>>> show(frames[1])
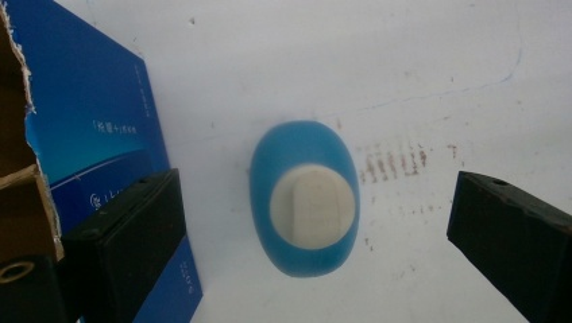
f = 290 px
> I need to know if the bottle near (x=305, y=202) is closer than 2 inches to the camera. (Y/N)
N
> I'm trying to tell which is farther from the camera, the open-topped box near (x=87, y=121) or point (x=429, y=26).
Point (x=429, y=26)
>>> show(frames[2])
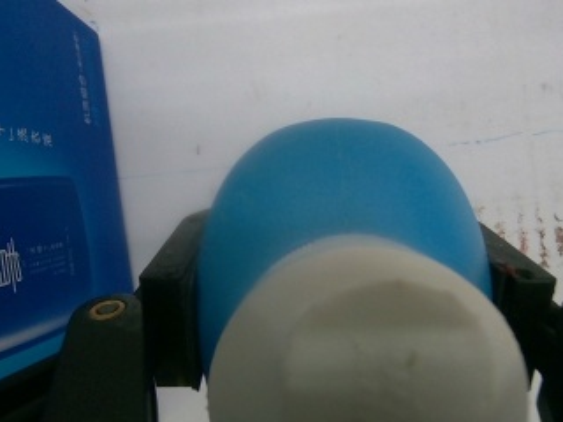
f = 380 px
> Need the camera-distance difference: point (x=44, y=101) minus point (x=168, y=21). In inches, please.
Approximately -2.1 inches
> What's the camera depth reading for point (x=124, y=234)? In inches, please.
Approximately 9.5 inches
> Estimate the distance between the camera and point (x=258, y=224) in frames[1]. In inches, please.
Approximately 6.1 inches
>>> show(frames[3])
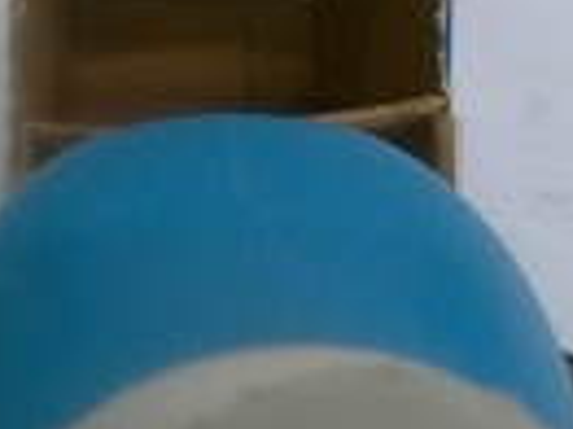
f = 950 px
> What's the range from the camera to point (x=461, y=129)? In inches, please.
Approximately 14.3 inches
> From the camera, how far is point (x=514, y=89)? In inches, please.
Approximately 14.6 inches
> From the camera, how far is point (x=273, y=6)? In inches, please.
Approximately 14.7 inches
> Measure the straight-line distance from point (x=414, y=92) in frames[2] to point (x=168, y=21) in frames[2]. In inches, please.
Approximately 6.2 inches
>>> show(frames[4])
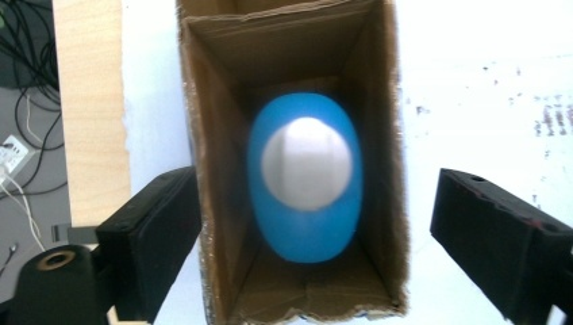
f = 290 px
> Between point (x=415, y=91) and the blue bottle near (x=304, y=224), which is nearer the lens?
The blue bottle near (x=304, y=224)
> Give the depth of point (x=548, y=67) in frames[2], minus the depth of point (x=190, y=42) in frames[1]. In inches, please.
-2.9 inches
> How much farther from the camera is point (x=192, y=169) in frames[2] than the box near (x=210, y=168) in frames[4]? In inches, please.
4.1 inches
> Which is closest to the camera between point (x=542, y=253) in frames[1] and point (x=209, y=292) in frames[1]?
Point (x=542, y=253) in frames[1]
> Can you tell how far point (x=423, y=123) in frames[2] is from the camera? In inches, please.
Approximately 9.1 inches
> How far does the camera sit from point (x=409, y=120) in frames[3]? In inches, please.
Approximately 8.1 inches
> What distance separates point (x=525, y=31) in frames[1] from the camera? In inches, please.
Approximately 12.3 inches
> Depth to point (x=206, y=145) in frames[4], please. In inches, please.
Approximately 5.3 inches
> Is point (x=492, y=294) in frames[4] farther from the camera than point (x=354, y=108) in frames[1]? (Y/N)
N
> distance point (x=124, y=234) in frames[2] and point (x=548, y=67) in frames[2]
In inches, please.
Approximately 10.9 inches
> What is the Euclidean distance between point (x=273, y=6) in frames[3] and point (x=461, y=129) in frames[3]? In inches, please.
Approximately 3.3 inches
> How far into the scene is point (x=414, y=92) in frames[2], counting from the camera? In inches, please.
Approximately 9.0 inches
